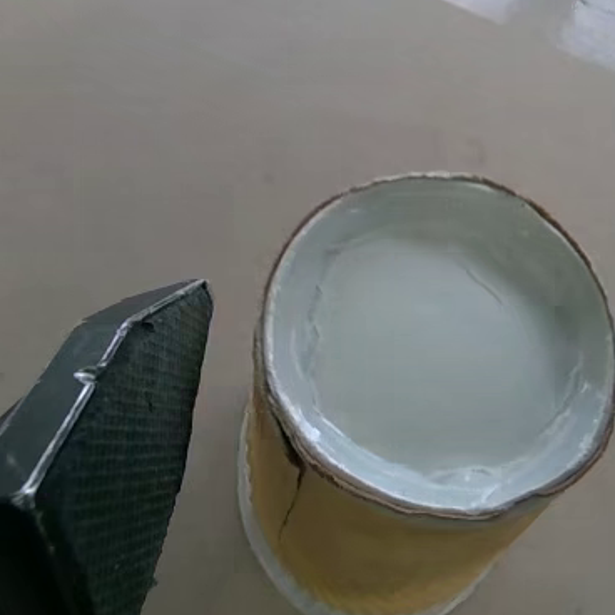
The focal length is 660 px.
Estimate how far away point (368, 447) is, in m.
0.09
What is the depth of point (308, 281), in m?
0.10
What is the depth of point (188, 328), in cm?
9.3
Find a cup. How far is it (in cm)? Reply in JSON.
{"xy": [428, 376], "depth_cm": 9.2}
